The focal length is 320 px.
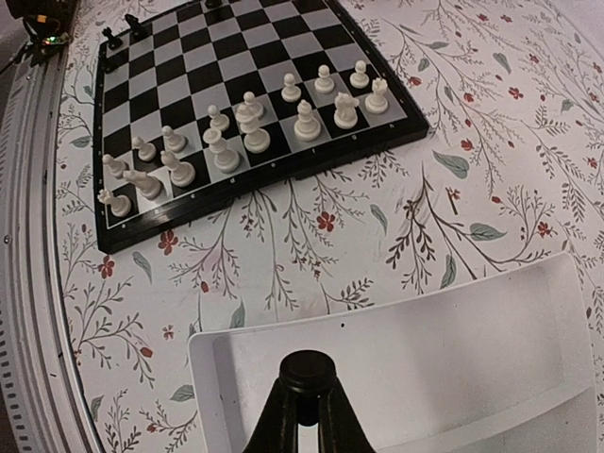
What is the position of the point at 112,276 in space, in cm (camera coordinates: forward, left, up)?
(23.0, 15.6, -4.2)

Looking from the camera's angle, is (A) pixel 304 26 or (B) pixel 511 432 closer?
(B) pixel 511 432

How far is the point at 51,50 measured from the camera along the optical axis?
0.339 m

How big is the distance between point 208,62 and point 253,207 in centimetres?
15.3

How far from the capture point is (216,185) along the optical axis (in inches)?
8.97

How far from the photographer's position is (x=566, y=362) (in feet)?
0.566

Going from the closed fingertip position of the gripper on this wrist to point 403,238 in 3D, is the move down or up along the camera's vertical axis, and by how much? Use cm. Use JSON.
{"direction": "up", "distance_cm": 4.2}

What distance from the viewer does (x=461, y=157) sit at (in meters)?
0.238

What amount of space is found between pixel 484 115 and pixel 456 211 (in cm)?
10.5

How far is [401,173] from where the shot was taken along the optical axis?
237 millimetres

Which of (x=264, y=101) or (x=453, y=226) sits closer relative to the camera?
(x=453, y=226)

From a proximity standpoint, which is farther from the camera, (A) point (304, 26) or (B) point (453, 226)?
(A) point (304, 26)

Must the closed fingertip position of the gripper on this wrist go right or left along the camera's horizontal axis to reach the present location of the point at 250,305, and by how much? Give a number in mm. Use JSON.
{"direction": "left", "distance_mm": 38}

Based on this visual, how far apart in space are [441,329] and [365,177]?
124 mm

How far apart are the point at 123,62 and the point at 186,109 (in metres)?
0.132

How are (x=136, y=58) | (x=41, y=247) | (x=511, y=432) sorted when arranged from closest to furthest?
1. (x=511, y=432)
2. (x=41, y=247)
3. (x=136, y=58)

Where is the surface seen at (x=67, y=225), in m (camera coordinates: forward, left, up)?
(0.249, 0.224, -0.001)

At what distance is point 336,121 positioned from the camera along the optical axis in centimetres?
23.1

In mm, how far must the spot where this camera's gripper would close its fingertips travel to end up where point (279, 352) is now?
117

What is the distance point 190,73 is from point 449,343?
31.3 centimetres

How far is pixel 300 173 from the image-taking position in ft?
0.754

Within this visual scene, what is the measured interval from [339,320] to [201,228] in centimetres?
12.1

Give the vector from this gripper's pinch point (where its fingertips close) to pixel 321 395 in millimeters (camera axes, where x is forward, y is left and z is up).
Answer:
(-16, -3, 6)

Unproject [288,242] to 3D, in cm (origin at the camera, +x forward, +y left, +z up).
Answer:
(22.8, 1.1, -1.3)

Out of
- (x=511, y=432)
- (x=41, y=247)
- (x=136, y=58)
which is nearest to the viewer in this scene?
(x=511, y=432)

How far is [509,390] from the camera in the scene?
17.8cm

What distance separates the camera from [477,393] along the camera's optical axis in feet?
0.594
